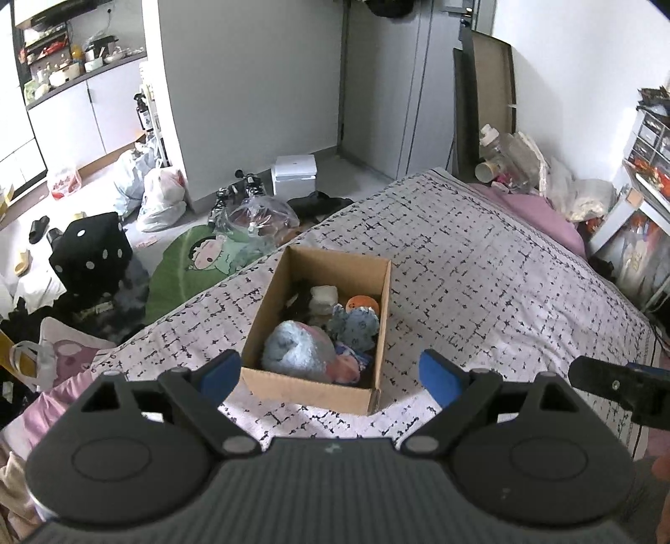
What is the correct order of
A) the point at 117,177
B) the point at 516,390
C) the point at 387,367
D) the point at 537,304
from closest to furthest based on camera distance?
the point at 516,390 < the point at 387,367 < the point at 537,304 < the point at 117,177

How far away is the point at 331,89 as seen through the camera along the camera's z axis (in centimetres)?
145.1

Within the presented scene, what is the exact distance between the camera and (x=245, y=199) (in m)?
1.292

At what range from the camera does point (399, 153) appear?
1.455m

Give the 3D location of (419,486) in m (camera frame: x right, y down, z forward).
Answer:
(0.016, 0.038, 0.046)

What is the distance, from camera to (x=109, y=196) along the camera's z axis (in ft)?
4.448

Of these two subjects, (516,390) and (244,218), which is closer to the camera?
(516,390)

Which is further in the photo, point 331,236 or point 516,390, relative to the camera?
point 331,236

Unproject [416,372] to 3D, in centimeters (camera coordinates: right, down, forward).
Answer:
(12.0, 13.1, 41.2)

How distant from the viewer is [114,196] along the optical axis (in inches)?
49.33

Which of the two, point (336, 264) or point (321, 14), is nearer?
point (336, 264)

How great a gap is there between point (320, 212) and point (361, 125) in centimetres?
62.0

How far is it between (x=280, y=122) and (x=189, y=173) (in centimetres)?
51.5

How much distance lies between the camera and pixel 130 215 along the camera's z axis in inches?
52.92

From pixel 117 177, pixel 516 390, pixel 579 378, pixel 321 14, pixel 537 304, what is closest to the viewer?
pixel 516 390

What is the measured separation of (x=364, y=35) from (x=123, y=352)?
159.3cm

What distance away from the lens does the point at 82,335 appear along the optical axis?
0.736 metres

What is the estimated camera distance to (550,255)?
568 mm

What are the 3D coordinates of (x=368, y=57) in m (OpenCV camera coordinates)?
(0.184, -1.095, 1.245)

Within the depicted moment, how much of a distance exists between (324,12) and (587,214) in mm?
1406

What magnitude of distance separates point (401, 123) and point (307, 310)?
1252 mm

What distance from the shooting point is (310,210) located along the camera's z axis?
1331 millimetres

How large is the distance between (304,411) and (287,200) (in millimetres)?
1168
